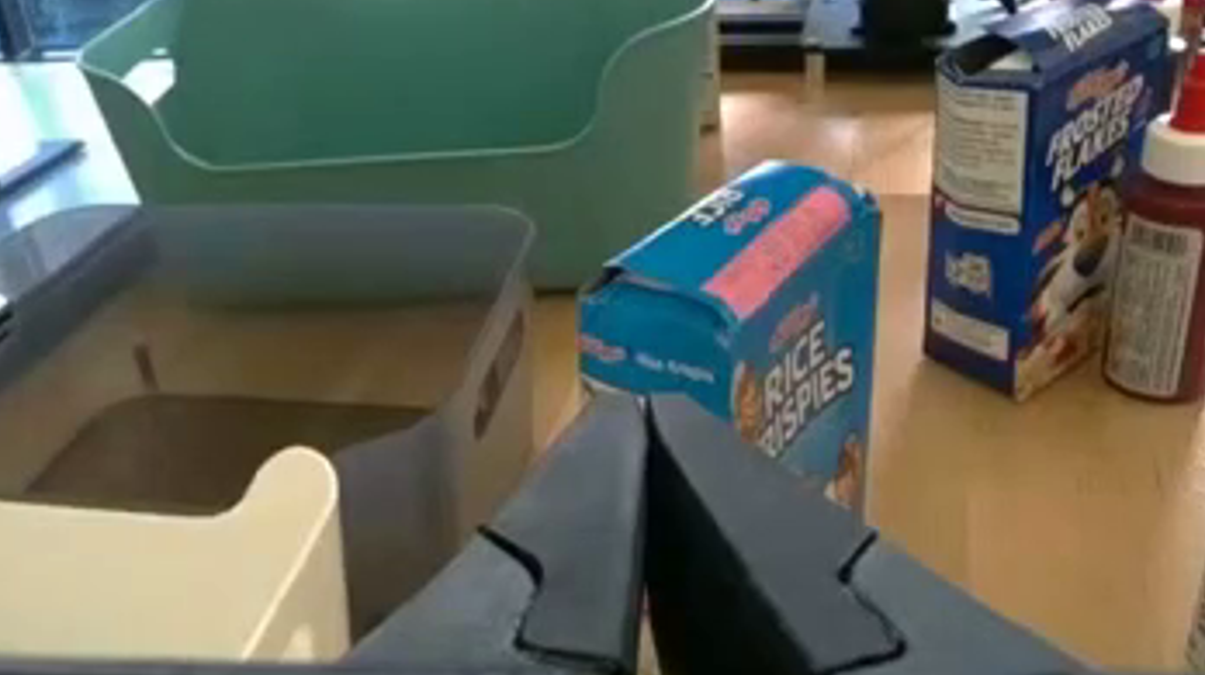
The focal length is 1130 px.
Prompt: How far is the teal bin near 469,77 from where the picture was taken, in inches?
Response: 24.0 in

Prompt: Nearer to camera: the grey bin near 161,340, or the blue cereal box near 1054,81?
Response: The blue cereal box

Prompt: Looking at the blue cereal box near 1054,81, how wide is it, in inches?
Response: 2.5 in

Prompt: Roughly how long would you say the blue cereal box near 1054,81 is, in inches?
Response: 5.2 in

